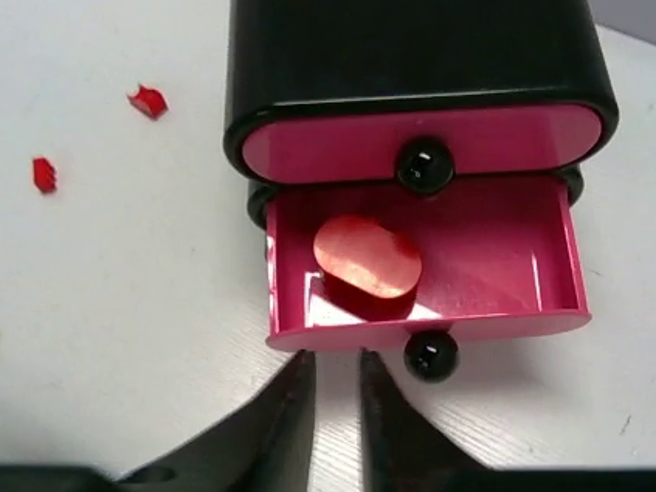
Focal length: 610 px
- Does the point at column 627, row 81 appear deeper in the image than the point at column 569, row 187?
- Yep.
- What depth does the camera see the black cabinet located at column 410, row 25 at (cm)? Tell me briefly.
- About 30.2 centimetres.
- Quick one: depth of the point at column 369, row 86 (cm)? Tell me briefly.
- Depth: 28.7 centimetres.
